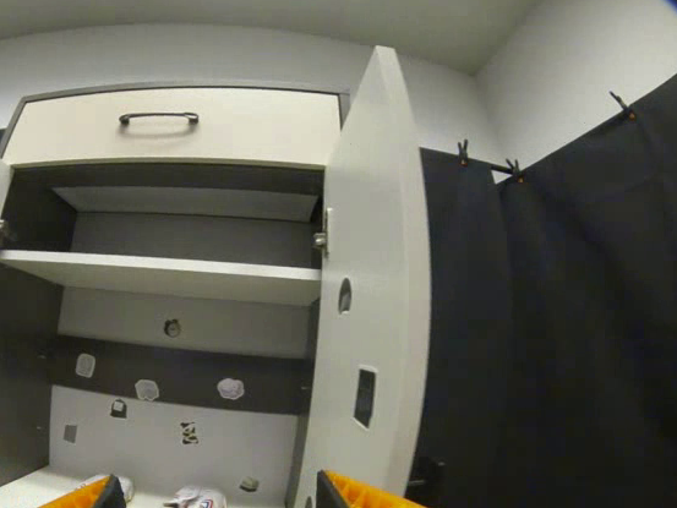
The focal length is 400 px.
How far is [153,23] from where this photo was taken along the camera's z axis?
184.2 cm

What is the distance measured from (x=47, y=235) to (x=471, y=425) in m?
1.08

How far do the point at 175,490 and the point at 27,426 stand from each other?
33.2cm

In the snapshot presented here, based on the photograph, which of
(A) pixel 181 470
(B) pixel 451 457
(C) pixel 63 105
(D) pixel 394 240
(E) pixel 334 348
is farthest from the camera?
(B) pixel 451 457

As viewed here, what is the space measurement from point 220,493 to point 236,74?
2.10 m

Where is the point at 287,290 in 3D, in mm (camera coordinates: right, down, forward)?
(-77, 63, 583)

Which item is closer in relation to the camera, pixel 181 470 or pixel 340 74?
pixel 181 470

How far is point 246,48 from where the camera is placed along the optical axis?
1945mm

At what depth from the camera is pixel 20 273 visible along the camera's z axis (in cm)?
48.7

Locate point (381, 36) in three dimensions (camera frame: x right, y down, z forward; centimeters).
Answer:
(38.8, -151.5, 207.5)

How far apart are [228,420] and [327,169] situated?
540mm

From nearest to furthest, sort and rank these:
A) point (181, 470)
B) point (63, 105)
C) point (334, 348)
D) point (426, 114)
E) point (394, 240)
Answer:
1. point (394, 240)
2. point (334, 348)
3. point (63, 105)
4. point (181, 470)
5. point (426, 114)

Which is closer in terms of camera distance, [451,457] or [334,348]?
[334,348]

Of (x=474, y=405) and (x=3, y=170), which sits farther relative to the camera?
(x=474, y=405)

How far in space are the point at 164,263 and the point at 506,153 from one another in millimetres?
2015

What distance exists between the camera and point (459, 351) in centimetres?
92.0

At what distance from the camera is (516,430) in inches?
35.38

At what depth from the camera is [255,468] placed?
0.64 m

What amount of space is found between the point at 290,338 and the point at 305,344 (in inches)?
1.24

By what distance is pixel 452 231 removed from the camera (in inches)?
40.75

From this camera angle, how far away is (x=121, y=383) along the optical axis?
2.065ft

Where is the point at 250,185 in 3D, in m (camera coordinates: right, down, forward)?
(-0.131, -0.122, 0.588)

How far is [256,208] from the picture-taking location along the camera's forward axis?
28.16 inches
